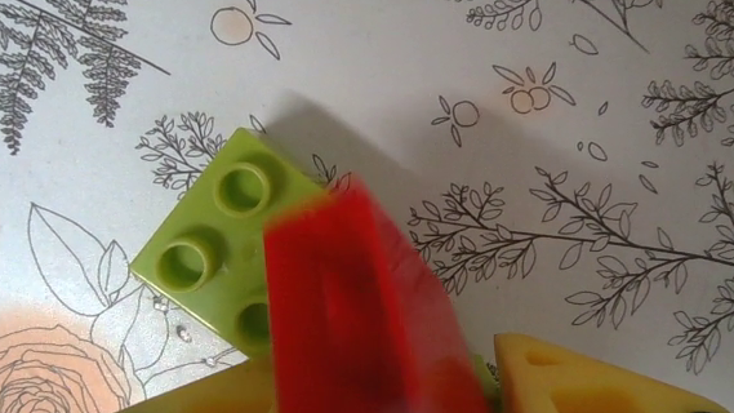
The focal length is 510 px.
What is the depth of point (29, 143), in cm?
10.1
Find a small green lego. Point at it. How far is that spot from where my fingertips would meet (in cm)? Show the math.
Where the fingertips would meet: pixel (411, 360), depth: about 9.3 cm
Small green lego: pixel (201, 260), depth: about 8.7 cm
Forward = object depth - fingertip depth = 8.7 - 9.3 = -0.6 cm
Right of the fingertips: about -3.6 cm
Down from the fingertips: about -2.0 cm
Distance = sqrt(forward^2 + right^2 + down^2) = sqrt((-0.6)^2 + (-3.6)^2 + (-2.0)^2) = 4.2 cm
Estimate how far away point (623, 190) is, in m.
0.11
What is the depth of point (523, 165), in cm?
11.0
